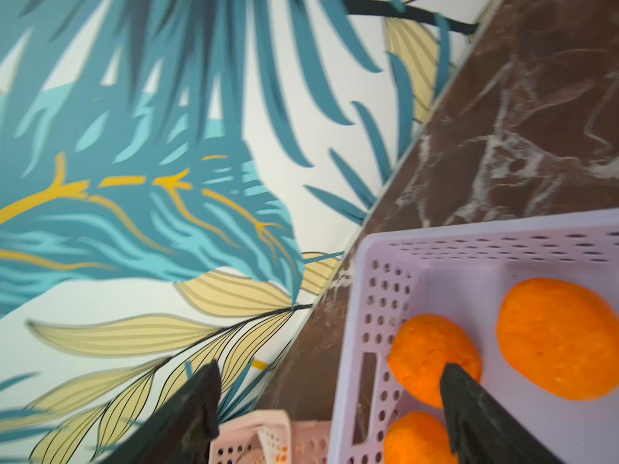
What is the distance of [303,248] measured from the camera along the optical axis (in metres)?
0.401

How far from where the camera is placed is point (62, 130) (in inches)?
10.18

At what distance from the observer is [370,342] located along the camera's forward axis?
22.6 cm

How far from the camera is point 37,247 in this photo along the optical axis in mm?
304

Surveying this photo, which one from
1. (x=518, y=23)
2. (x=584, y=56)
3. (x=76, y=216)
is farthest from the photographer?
(x=76, y=216)

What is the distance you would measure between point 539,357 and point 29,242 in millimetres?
461

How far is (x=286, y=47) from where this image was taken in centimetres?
26.8

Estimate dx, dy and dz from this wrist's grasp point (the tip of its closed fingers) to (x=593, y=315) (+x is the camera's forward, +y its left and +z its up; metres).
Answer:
(0.033, -0.143, 0.008)

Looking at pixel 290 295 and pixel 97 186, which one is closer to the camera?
pixel 97 186

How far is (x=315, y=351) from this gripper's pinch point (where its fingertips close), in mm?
323

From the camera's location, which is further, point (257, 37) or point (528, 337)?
point (257, 37)

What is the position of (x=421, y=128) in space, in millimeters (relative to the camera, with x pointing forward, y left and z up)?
(326, -145, 125)

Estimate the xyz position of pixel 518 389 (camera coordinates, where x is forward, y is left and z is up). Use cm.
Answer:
(17.6, -15.0, -10.5)

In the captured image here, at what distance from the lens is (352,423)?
0.692ft

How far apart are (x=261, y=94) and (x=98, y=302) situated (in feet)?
1.050

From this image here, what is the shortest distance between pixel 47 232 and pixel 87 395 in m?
0.272

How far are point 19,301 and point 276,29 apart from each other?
1.334 ft

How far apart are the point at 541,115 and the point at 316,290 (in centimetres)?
36.2

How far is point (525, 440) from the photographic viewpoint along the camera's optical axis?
0.191 ft

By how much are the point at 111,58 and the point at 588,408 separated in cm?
43.0

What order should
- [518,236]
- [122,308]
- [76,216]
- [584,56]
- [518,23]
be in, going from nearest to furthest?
[518,236] < [584,56] < [518,23] < [76,216] < [122,308]

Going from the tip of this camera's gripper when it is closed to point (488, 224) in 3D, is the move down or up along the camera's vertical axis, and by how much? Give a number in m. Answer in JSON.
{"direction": "up", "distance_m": 0.054}

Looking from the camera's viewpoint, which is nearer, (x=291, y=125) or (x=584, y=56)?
(x=584, y=56)

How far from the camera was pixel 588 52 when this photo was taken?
0.187 meters

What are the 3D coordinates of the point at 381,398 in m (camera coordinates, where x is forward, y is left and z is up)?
(0.234, -0.066, -0.140)

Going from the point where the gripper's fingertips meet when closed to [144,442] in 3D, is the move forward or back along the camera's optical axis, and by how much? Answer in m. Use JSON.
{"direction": "back", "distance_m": 0.030}

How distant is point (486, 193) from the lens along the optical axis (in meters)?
0.230
